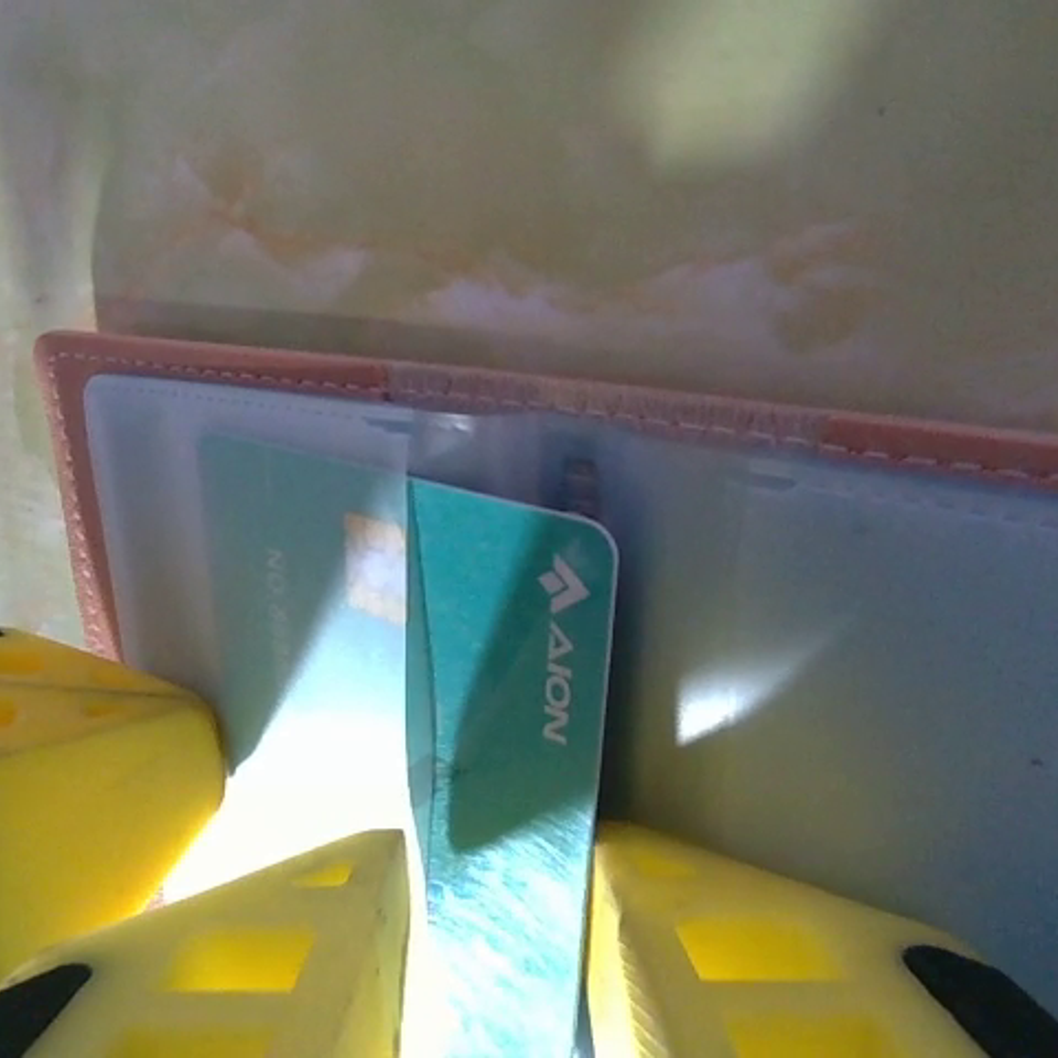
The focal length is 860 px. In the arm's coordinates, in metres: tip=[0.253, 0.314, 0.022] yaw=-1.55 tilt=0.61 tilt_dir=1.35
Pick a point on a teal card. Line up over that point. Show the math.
Teal card: pixel (415, 627)
Spot straight below the gripper: (494, 866)
Error right in the image ≈ -0.007 m
Error up in the image ≈ 0.027 m
Image right, in the arm's axes = (cos(yaw), sin(yaw)) = (cos(-1.55), sin(-1.55)) = (0.021, -1.000)
Image up, in the arm's axes = (-sin(yaw), cos(yaw)) = (1.000, 0.021)
Move = error right × image right + error up × image up = -0.007 × (0.021, -1.000) + 0.027 × (1.000, 0.021) = (0.027, 0.008) m
Goal = tip + move = (0.253, 0.314) + (0.027, 0.008) = (0.280, 0.322) m
Distance to move = √(0.027² + 0.008²) = 0.028 m
Lined up before moving (within 0.02 m)? 0.028 ≥ 0.02, so no
